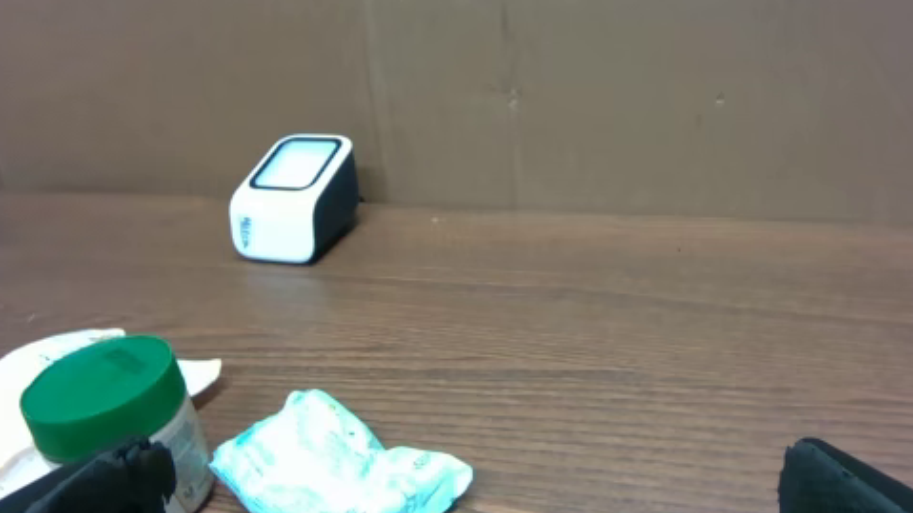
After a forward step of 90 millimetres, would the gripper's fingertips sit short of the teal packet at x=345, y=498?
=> yes
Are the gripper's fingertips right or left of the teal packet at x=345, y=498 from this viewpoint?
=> right
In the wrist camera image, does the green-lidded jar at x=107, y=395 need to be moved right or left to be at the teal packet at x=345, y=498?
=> right
